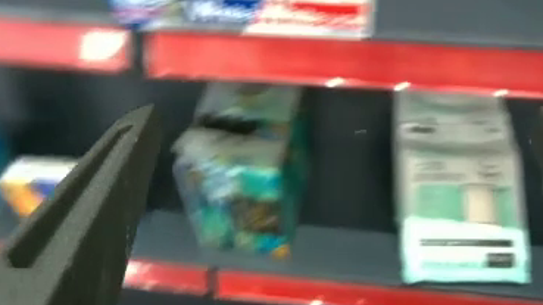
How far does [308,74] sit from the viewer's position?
0.429m

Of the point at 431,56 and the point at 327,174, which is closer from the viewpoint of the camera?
the point at 431,56

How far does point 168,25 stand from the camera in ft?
1.422

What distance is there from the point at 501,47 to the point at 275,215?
361 millimetres

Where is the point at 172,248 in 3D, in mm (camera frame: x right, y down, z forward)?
(-143, 142, 734)

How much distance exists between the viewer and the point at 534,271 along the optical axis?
672 mm

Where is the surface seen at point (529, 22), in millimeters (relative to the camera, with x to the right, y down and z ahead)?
(231, -116, 410)

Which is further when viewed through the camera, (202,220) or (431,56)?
(202,220)

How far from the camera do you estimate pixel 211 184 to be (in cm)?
62.7

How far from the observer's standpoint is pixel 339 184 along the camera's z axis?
2.656ft

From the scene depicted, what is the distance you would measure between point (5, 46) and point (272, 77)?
0.255m

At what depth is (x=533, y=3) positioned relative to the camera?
0.435 metres

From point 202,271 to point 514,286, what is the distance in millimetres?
442

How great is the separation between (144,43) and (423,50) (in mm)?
248

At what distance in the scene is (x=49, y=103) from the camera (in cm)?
94.4

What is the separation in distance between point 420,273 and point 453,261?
0.166 ft

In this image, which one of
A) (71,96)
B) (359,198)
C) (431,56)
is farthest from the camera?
(71,96)

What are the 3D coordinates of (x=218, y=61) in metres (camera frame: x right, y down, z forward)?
(-0.046, -0.082, 0.440)

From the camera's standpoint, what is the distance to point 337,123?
2.802 ft

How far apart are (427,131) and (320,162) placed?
0.205 meters

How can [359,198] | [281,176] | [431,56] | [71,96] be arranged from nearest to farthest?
[431,56]
[281,176]
[359,198]
[71,96]

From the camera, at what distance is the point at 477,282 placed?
654 millimetres

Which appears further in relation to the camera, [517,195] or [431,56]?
[517,195]
